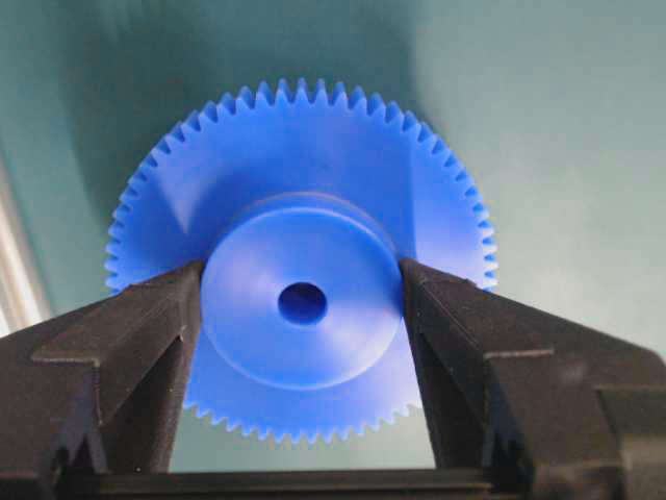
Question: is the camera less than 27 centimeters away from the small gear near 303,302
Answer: yep

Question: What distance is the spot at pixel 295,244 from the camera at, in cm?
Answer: 15.4 centimeters

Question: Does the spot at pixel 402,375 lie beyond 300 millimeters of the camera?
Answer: nope

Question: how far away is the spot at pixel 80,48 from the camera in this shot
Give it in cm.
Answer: 18.2 centimeters

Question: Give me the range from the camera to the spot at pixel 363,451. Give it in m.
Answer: 0.239 meters

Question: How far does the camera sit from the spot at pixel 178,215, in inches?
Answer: 6.4 inches

